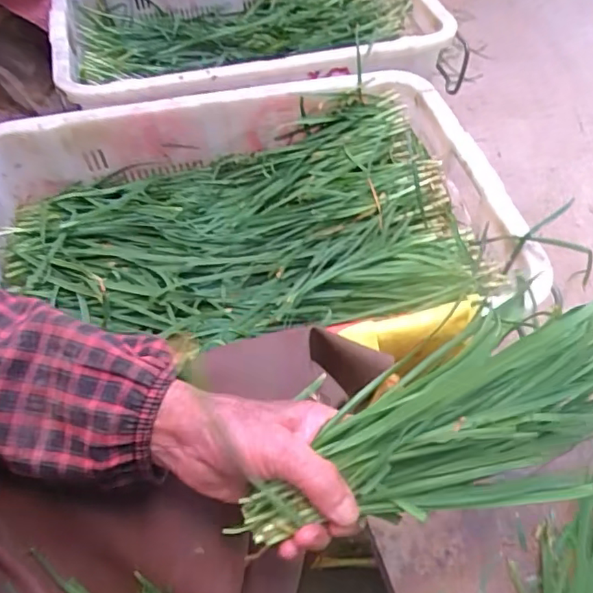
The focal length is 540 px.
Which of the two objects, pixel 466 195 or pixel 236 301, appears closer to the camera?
pixel 236 301

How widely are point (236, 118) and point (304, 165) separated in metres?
0.125

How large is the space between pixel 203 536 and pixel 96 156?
0.604 metres

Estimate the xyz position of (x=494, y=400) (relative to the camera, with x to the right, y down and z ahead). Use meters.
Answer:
(0.128, 0.067, 0.344)

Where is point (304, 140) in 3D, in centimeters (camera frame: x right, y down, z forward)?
(1.3, -24.7, 85.5)

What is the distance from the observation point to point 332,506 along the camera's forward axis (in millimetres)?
333

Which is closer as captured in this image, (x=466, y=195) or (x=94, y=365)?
(x=94, y=365)

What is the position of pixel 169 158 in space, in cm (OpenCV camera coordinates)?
(-19.7, -21.7, 86.2)

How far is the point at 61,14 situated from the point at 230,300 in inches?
25.22

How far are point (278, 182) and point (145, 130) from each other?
21.0cm

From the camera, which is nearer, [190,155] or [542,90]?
[190,155]

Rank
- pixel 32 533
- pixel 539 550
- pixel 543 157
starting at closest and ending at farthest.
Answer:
pixel 32 533
pixel 539 550
pixel 543 157

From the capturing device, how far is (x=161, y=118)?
80.0 cm

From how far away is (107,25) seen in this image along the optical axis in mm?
1055

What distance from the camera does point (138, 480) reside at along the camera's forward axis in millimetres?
383

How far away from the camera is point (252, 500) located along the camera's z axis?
355 millimetres

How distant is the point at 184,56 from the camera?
3.522 feet

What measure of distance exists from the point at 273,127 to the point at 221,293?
29.8cm

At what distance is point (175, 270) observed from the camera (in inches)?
28.22

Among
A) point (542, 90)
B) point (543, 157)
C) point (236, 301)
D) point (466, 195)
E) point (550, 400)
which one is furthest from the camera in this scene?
point (542, 90)

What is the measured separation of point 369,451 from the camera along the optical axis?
13.50 inches

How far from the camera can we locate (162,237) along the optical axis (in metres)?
0.769

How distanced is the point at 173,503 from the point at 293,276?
34.9cm
